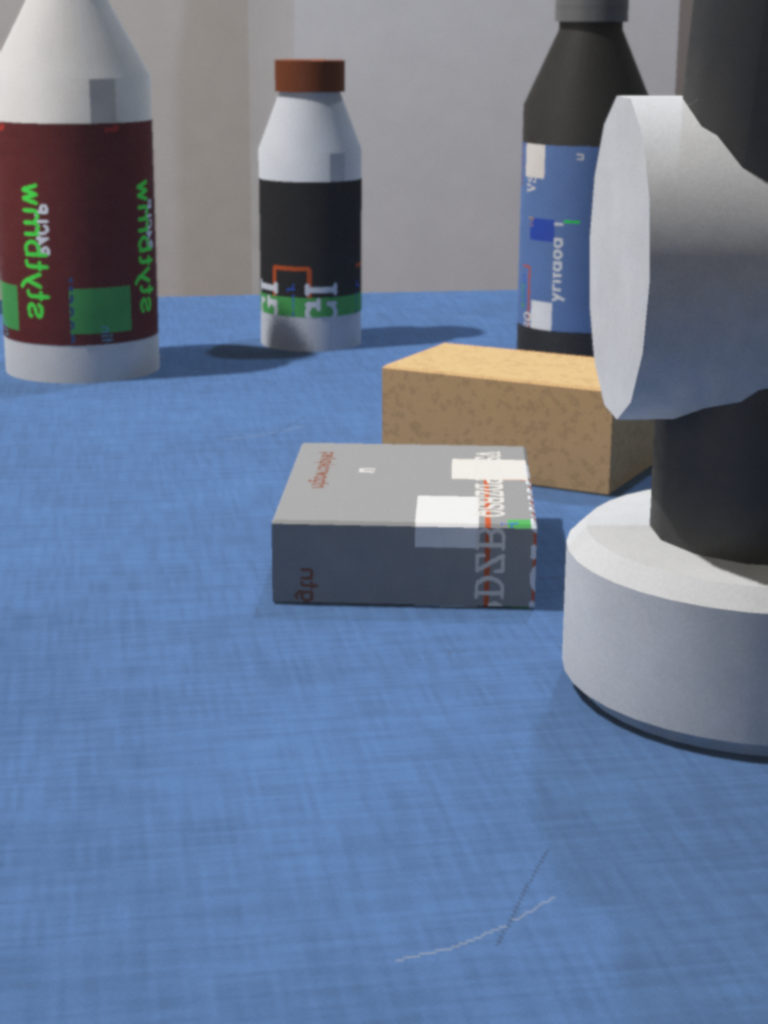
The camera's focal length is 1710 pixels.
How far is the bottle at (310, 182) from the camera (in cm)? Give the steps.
Physical size ≈ 12.3 cm
Edges: (310, 59), (310, 351)
Size in the image = 351 - 59 = 292 px
Distance from the camera = focal length × physical size / size in the image = 1710 × 12.3 / 292 = 72.0 cm
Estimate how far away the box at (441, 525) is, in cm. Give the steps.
Physical size ≈ 6.4 cm
Edges: (271, 523), (536, 527)
Size in the image = √((536 - 271)² + (527 - 523)²) = 265 px
Distance from the camera = focal length × physical size / size in the image = 1710 × 6.4 / 265 = 41.3 cm
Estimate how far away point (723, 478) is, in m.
0.341
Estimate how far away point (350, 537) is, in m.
0.417
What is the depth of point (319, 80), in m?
0.719
